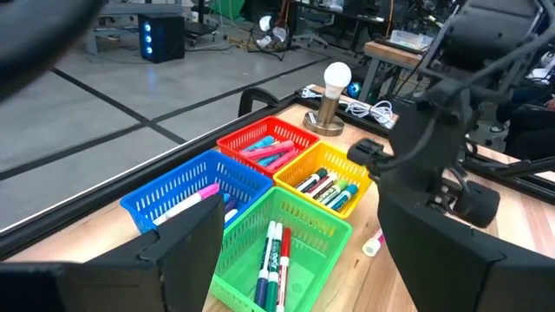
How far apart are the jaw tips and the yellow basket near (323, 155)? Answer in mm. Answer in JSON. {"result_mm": 400}
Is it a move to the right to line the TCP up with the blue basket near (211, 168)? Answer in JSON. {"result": false}
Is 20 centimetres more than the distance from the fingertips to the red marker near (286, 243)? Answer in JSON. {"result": false}
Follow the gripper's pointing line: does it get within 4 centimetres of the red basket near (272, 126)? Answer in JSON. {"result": false}
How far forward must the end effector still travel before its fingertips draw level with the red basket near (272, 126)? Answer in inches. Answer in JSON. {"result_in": 17.4}
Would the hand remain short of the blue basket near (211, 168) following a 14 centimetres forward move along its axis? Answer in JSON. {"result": true}
